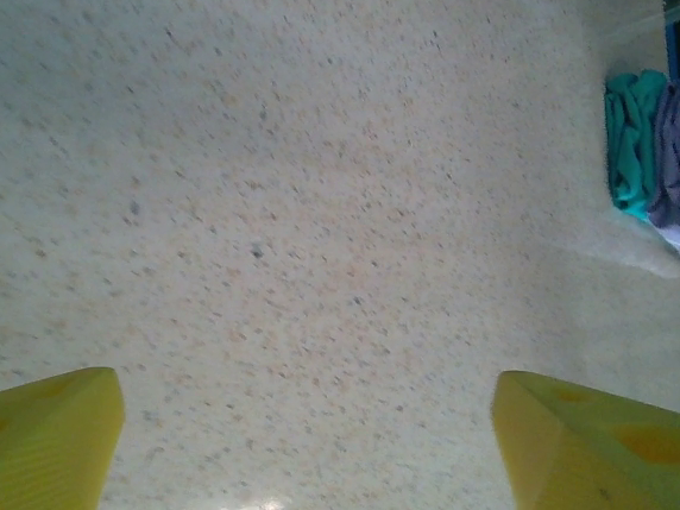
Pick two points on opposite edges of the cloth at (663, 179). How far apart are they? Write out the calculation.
Actual size ≈ 14.7 cm
Endpoints: (663, 92), (663, 237)
Size in the image = 237 − 92 = 145 px
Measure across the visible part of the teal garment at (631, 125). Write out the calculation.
Actual size ≈ 14.1 cm
Endpoints: (622, 209), (637, 76)
Size in the image = √((637 − 622)² + (209 − 76)²) = 134 px
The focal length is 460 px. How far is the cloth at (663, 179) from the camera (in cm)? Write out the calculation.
Distance = focal length × actual size ÷ size in the image = 460 × 14.7 ÷ 145 = 46.6 cm
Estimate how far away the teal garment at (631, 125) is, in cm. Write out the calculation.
Distance = focal length × actual size ÷ size in the image = 460 × 14.1 ÷ 134 = 48.4 cm
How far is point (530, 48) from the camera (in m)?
0.419
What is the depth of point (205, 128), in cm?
22.5
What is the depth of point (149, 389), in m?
0.197
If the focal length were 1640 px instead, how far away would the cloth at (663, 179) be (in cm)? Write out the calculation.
Distance = focal length × actual size ÷ size in the image = 1640 × 14.7 ÷ 145 = 166.3 cm
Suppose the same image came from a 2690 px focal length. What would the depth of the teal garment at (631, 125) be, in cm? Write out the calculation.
Distance = focal length × actual size ÷ size in the image = 2690 × 14.1 ÷ 134 = 283.1 cm
